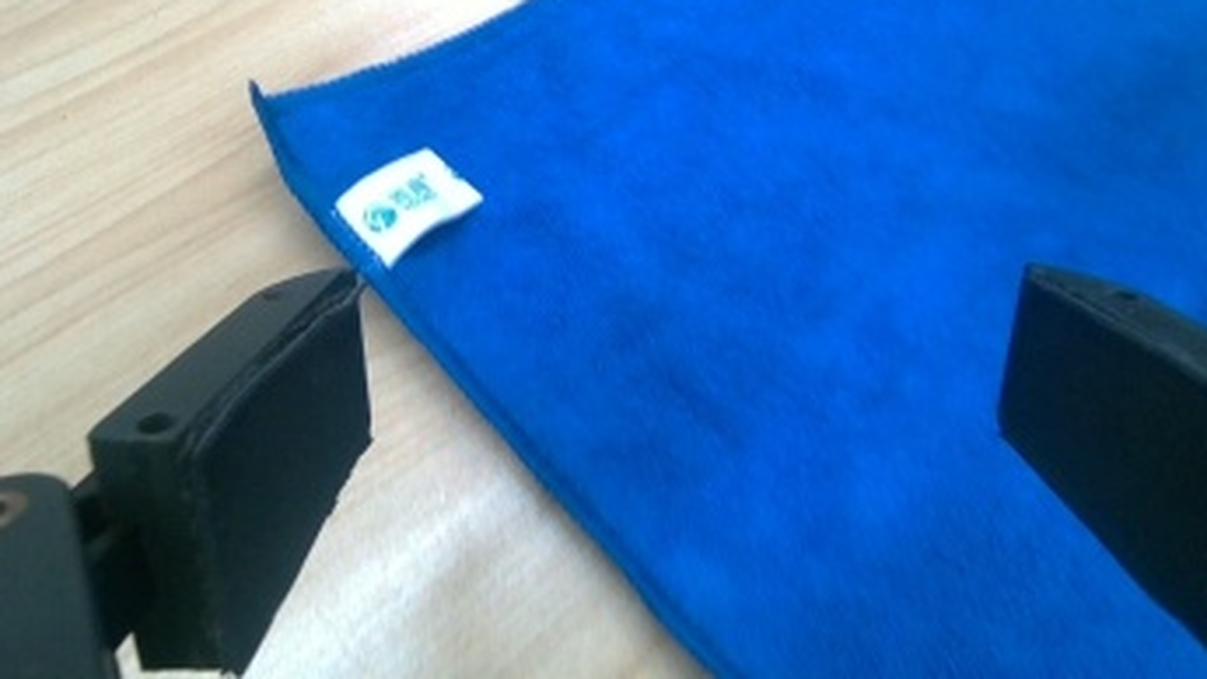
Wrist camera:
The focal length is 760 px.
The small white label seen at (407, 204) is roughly 2.1 cm across.
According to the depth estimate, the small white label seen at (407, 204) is 18.6 cm from the camera.
